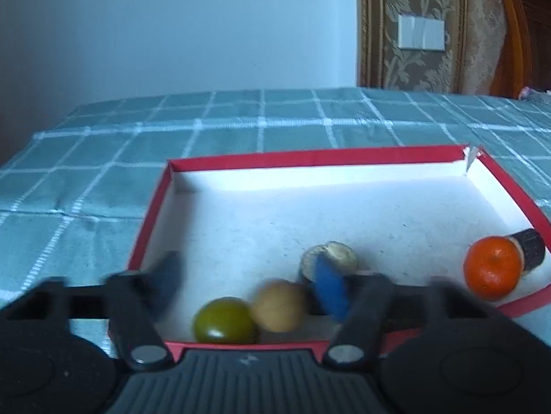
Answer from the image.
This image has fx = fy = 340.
Prompt: What would you say the width of the tan round fruit seen at (279, 305) is?
[a] 59 mm [b] 31 mm
Response: b

Prompt: From the camera, how far is the green round fruit seen at (224, 320)?
[a] 586 mm [b] 160 mm [c] 1120 mm [d] 306 mm
Response: b

Prompt: In terms of depth, which comes first from the camera: the shallow red box seen at (303, 158) or the orange seen at (493, 267)?
[a] the shallow red box [b] the orange
Response: b

